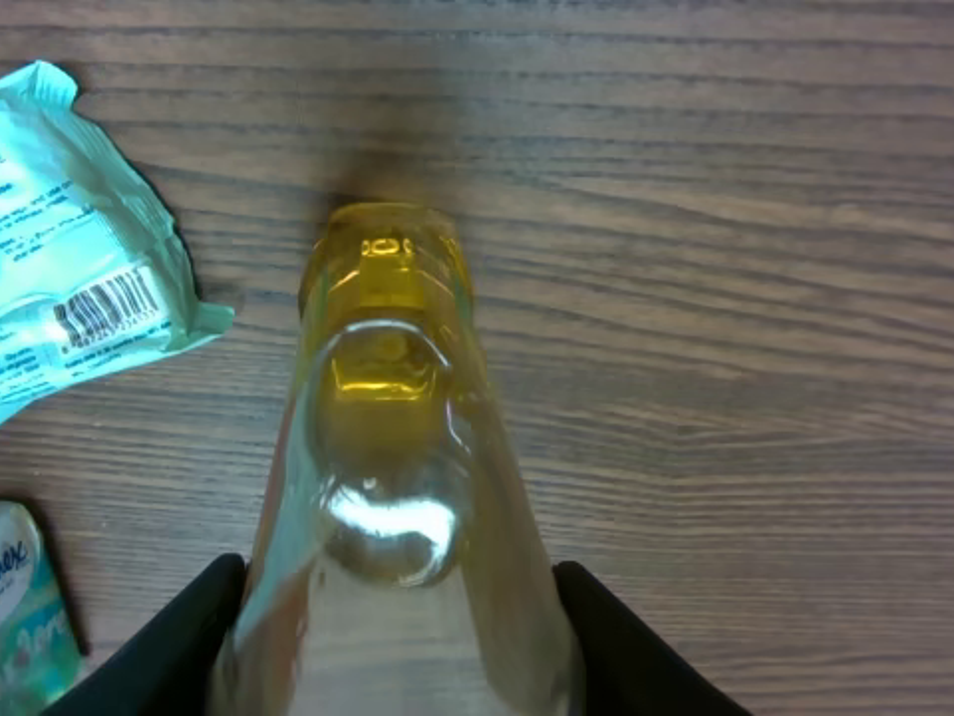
Q1. Which side is the barcode located at <112, 305> on compared to the bottle located at <404, 619> in the image, right or left?
A1. Left.

Q2. The barcode located at <112, 305> doesn't move, so does the bottle located at <404, 619> have to travel farther from the camera or closer to the camera to get to it?
A2. Farther.

Q3. Which way, up or down in the image, would the bottle located at <404, 619> have to slide to end up at the barcode located at <112, 305>?
A3. Up.

